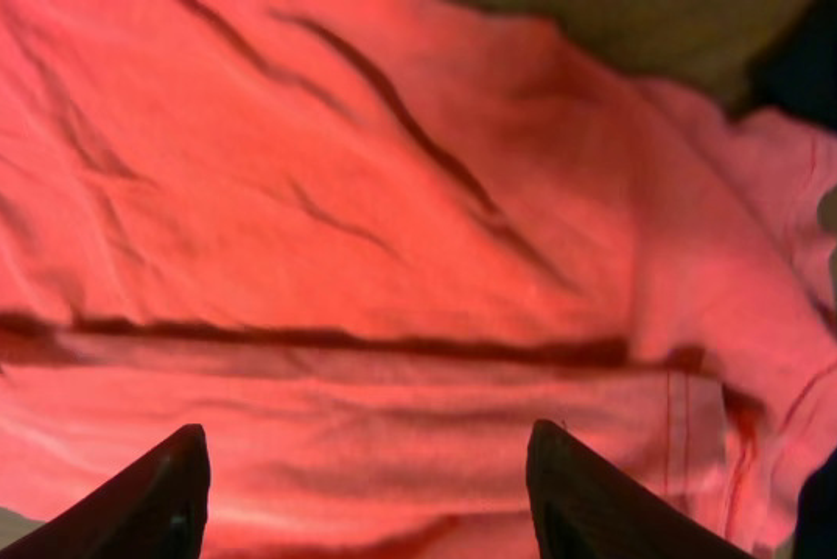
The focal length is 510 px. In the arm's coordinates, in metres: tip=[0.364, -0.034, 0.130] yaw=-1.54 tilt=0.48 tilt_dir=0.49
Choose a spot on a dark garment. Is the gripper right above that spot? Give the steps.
Dark garment: pixel (809, 78)
Spot straight below the gripper: (434, 353)
Error right in the picture ≈ 0.140 m
Error up in the picture ≈ 0.111 m
Picture right, in the arm's axes = (cos(yaw), sin(yaw)) = (cos(-1.54), sin(-1.54)) = (0.031, -1.000)
Picture up, in the arm's axes = (-sin(yaw), cos(yaw)) = (1.000, 0.031)
Move = error right × picture right + error up × picture up = 0.140 × (0.031, -1.000) + 0.111 × (1.000, 0.031) = (0.115, -0.137) m
Target = tip + move = (0.364, -0.034) + (0.115, -0.137) = (0.479, -0.171) m
Distance to move = √(0.115² + (-0.137)²) = 0.179 m
Lined up (within 0.02 m)? 0.179 ≥ 0.02, so no
